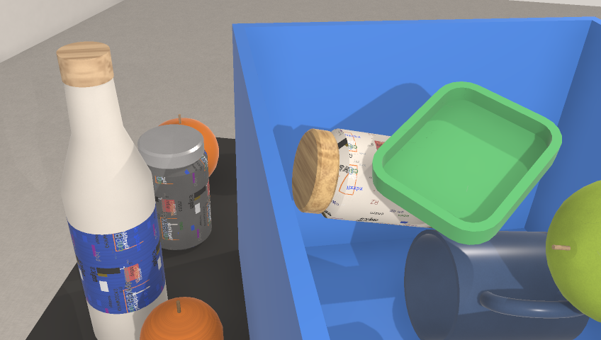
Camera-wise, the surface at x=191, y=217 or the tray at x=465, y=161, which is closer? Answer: the tray at x=465, y=161
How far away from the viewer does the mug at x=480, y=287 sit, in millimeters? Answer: around 355 millimeters
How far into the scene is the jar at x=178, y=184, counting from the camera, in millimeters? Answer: around 484 millimeters
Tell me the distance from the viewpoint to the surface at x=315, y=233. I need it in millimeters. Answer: around 530 millimeters
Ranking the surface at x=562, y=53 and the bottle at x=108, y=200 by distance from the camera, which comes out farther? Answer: the surface at x=562, y=53
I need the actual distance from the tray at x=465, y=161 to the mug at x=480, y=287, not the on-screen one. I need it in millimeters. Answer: around 80 millimeters
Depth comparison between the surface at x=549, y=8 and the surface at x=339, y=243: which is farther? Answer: the surface at x=549, y=8
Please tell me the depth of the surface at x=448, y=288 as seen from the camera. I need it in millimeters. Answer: around 433 millimeters
